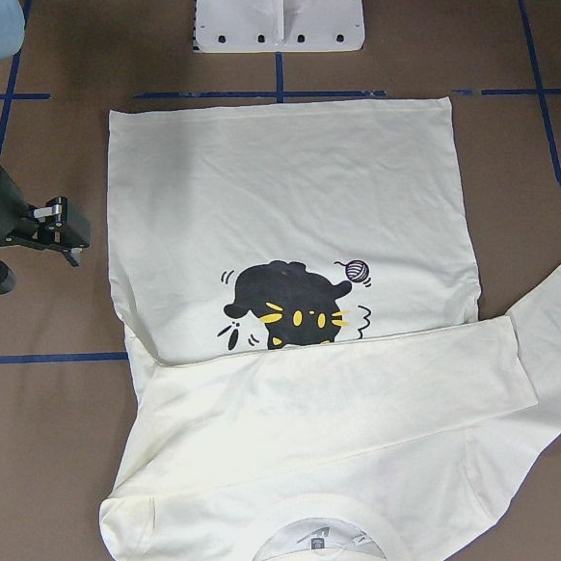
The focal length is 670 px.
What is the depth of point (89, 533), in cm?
73.6
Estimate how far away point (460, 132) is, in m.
0.986
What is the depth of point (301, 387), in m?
0.811
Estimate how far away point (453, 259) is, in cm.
89.5
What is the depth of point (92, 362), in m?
0.816
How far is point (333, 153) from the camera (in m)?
0.958
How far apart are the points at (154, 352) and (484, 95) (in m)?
0.614
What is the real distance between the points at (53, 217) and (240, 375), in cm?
29.9
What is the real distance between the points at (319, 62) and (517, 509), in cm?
68.6
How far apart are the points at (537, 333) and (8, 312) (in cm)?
67.4
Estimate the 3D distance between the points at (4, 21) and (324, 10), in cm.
57.6
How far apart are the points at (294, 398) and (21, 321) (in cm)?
35.8
